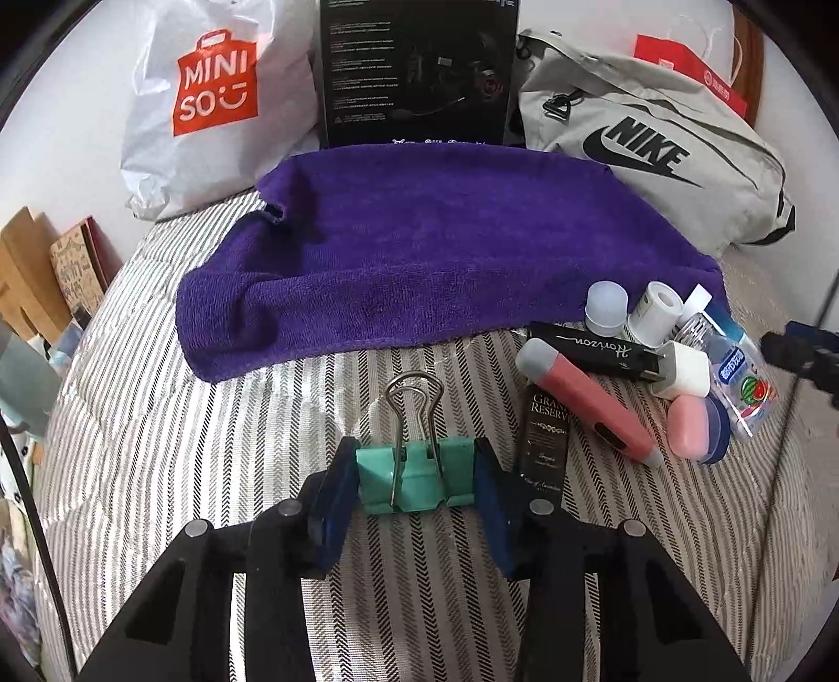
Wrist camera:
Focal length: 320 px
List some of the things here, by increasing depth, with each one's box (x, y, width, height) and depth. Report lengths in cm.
1. black product box: [513, 384, 56, 124]; 11.8 cm
2. pink utility knife: [515, 338, 148, 129]; 12.4 cm
3. black product box: [528, 322, 136, 60]; 14.5 cm
4. white tape roll: [626, 281, 58, 67]; 14.8 cm
5. purple towel: [176, 143, 549, 239]; 19.9 cm

